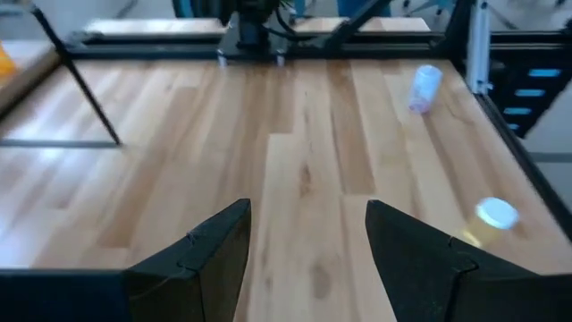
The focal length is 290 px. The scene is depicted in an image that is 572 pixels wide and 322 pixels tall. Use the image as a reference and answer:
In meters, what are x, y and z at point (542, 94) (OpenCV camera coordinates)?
(0.493, -0.133, 0.553)

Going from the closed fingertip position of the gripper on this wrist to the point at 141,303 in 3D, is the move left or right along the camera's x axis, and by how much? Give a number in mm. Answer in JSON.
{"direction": "left", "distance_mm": 29}

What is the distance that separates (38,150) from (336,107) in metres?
0.43

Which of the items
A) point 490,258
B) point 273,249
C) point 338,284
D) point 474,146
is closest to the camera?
point 490,258

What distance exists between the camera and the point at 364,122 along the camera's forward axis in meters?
0.42

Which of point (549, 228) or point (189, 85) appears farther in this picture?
point (189, 85)

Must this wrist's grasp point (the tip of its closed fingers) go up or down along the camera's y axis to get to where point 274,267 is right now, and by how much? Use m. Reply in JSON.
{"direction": "down", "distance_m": 0.082}

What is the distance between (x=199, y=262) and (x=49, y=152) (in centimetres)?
45.4

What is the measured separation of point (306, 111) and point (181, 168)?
196 mm

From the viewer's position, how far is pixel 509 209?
0.24 meters

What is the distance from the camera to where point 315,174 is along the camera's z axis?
0.35 meters

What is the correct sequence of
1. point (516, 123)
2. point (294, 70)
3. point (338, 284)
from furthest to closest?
point (516, 123) → point (294, 70) → point (338, 284)

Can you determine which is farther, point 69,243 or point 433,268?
point 69,243

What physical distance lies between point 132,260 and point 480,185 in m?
0.39

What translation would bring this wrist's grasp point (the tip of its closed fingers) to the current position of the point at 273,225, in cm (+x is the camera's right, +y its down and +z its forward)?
(-2.6, 4.8, 20.0)

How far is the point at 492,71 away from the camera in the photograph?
0.53 m

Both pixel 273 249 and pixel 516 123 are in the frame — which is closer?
pixel 273 249

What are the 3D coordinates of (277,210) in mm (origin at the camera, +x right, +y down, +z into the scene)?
(-12, 52, 322)

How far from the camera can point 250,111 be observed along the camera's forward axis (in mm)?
441

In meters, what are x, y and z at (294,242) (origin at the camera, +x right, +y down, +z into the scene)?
(0.007, 0.081, 0.296)

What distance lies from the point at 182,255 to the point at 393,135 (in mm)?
378

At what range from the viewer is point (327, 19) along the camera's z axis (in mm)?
585

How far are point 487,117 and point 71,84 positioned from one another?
0.68 meters

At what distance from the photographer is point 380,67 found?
516mm

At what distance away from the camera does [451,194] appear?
330 millimetres

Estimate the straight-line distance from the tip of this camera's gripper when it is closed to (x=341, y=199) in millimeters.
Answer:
228

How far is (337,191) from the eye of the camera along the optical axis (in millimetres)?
337
